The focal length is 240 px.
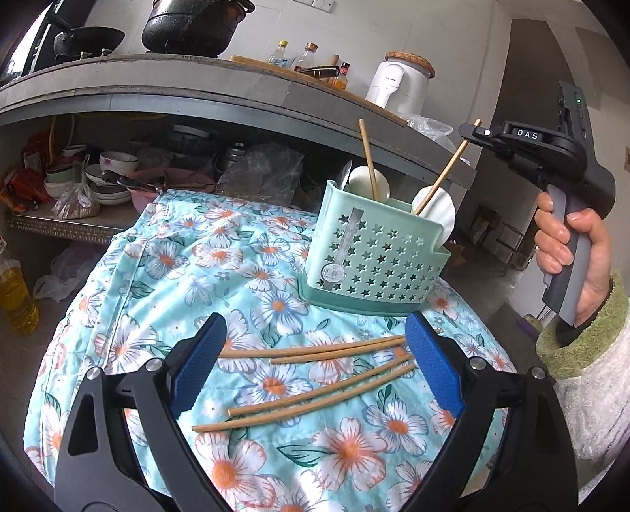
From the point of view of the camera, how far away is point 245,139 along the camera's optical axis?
81.1cm

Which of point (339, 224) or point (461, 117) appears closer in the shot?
point (339, 224)

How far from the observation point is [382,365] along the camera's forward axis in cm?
23.7

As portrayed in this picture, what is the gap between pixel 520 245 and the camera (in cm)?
301.1

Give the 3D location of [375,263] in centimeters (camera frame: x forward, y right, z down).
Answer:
(27.1, 6.8, 0.9)

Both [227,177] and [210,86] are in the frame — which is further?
[227,177]

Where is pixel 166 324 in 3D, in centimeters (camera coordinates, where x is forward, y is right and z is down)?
(18.9, -13.9, 6.5)

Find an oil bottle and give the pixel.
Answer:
(15, 295)

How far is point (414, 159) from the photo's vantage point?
1.721ft

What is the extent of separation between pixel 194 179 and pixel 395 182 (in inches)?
24.42

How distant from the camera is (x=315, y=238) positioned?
293 mm

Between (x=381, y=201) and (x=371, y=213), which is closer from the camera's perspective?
(x=371, y=213)

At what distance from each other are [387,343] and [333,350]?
7.0cm

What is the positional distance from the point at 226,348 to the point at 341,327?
0.130 meters

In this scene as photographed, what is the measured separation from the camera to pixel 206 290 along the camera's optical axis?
0.774 ft

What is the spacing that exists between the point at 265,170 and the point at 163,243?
1.360 ft

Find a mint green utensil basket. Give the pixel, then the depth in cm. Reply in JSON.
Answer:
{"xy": [375, 260], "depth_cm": 26.9}

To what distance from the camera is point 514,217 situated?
3171 mm

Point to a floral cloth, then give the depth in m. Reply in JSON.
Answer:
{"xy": [165, 283], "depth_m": 0.234}

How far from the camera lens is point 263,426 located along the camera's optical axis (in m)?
0.149
